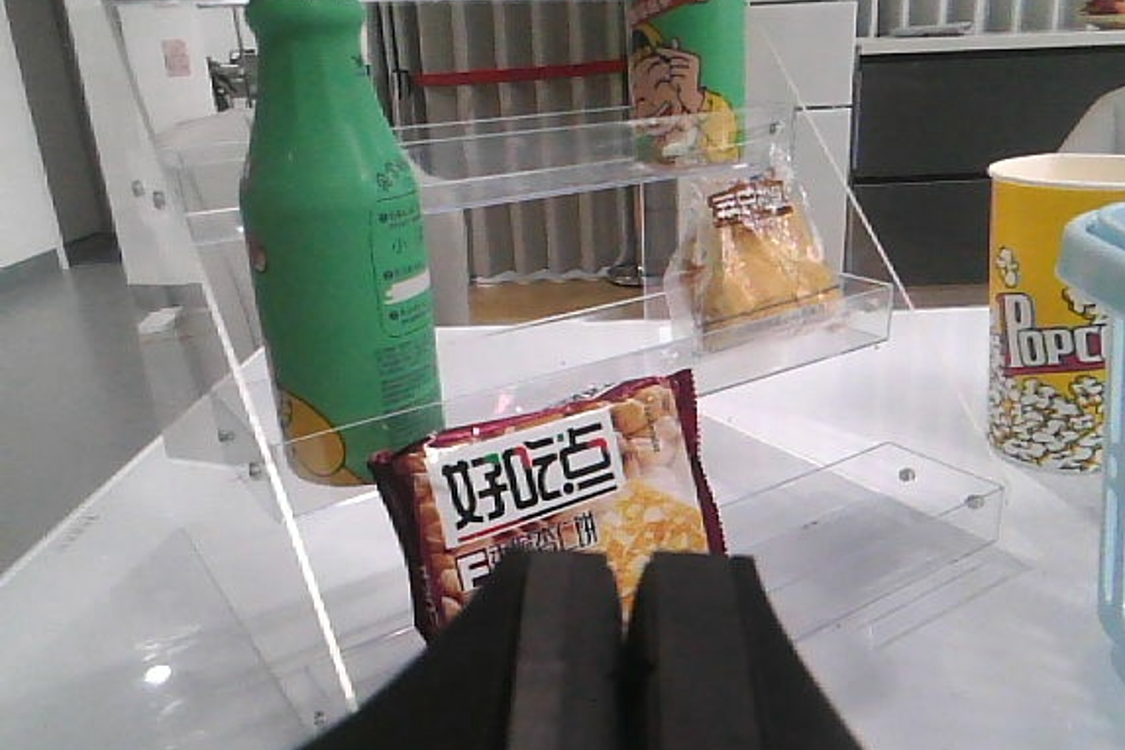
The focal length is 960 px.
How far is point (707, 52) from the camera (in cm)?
51.4
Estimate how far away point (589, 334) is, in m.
0.906
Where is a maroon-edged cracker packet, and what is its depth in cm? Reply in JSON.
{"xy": [562, 495], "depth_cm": 37.3}
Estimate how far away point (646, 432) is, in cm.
39.8
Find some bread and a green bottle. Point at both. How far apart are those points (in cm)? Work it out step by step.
Bread: pixel (758, 260), depth ≈ 49.4 cm
Green bottle: pixel (334, 248), depth ≈ 34.9 cm
Gap in the image plane ≈ 17.4 cm
Depth gap = 49.4 − 34.9 = 14.5 cm
Straight-line distance = √(gap in the image plane² + depth gap²) = √(17.4² + 14.5²) = 22.6 cm
